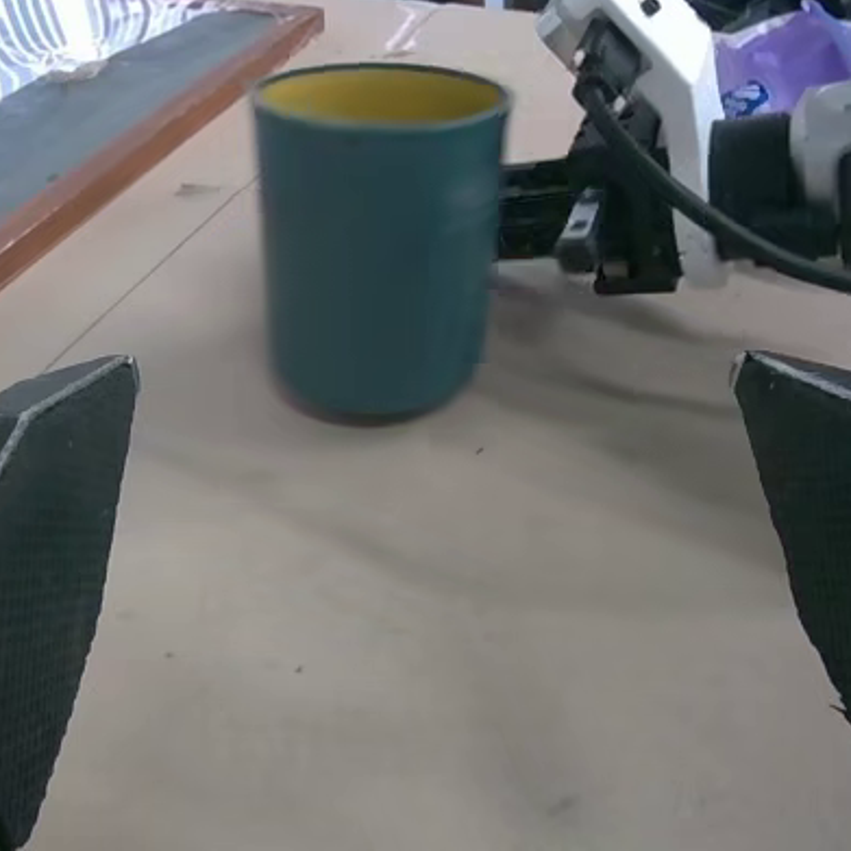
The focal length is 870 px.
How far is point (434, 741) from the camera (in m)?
0.197
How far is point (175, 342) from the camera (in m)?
0.320
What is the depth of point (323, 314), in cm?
24.9
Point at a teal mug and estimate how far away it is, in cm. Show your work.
Position in the image: (414, 284)
Edges: (381, 64), (381, 418)
Span in pixels = 418 − 64 = 354 px
Actual span ≈ 10.9 cm
Distance from the camera = focal length × actual span ÷ span in pixels = 870 × 10.9 ÷ 354 = 26.8 cm
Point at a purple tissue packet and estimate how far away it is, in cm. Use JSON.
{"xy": [791, 55], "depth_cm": 36.0}
